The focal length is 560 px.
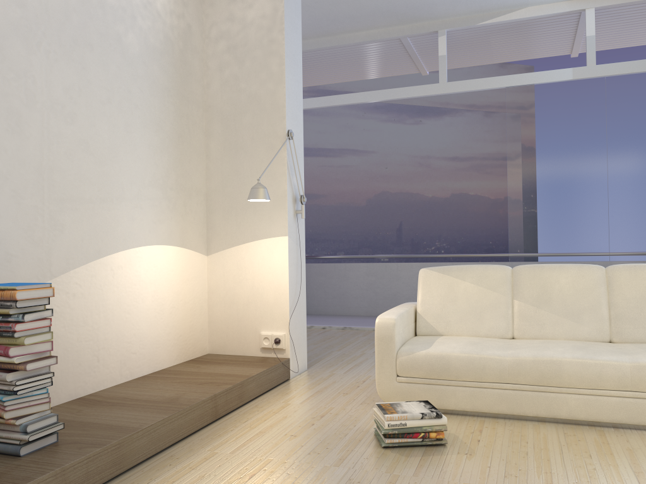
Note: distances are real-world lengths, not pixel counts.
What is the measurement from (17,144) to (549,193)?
5.12 m

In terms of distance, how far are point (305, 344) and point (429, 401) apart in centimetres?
146

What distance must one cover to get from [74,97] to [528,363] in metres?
2.97

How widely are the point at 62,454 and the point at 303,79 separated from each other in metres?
6.87

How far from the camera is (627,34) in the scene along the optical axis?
6.72 meters

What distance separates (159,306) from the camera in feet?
12.8

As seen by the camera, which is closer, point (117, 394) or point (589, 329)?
point (117, 394)

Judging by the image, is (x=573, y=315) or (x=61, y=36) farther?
(x=573, y=315)

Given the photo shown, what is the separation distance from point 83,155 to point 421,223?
9312 millimetres

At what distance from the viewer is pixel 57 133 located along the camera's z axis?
3.07 meters

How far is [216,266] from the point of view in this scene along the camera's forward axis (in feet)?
14.6

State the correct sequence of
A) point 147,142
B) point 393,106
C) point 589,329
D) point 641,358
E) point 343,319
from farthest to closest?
point 393,106 > point 343,319 > point 147,142 > point 589,329 > point 641,358

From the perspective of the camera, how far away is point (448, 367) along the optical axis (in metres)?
3.26

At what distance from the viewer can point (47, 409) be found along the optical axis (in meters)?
2.42

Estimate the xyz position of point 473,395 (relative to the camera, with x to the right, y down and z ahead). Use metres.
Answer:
(0.87, 0.89, 3.22)

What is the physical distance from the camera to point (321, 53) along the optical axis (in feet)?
23.6

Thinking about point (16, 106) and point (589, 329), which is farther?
point (589, 329)

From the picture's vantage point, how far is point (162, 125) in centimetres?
397

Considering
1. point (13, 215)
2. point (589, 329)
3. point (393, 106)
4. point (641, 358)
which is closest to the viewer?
point (13, 215)

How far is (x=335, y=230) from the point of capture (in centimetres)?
1121

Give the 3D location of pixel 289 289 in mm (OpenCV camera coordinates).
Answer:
(-252, 363, 4258)

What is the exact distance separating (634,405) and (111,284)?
304 cm

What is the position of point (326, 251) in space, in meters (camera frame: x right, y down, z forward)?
(0.07, 0.18, 11.14)
